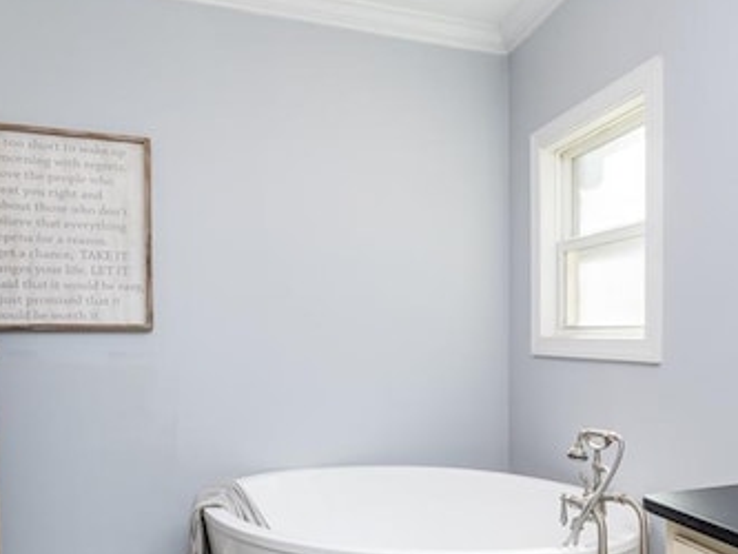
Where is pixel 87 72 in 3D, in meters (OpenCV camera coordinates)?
(-1.09, -0.80, 3.03)

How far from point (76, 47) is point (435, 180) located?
61.2 inches

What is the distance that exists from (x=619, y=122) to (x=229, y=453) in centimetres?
213

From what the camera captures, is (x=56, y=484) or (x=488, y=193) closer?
(x=56, y=484)

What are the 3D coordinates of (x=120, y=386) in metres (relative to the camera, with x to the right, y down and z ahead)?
(-0.99, 0.46, 2.95)

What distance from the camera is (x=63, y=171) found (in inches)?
116

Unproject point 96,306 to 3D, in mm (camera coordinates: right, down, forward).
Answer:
(-1066, 136, 2936)

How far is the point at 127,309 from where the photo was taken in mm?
2963

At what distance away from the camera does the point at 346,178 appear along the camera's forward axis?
324cm

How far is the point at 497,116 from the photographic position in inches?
135

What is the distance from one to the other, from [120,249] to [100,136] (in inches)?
17.8

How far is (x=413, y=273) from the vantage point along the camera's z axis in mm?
3265

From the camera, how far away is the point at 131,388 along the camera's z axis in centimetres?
296

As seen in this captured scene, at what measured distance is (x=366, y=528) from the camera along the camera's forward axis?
2.84m

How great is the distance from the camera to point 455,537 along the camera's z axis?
273 cm

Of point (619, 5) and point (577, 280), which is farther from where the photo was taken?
point (577, 280)

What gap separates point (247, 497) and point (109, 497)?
732 millimetres

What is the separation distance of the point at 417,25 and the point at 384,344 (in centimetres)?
150

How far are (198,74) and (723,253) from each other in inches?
89.8

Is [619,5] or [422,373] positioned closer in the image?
[619,5]

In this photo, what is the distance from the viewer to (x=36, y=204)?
9.60 ft
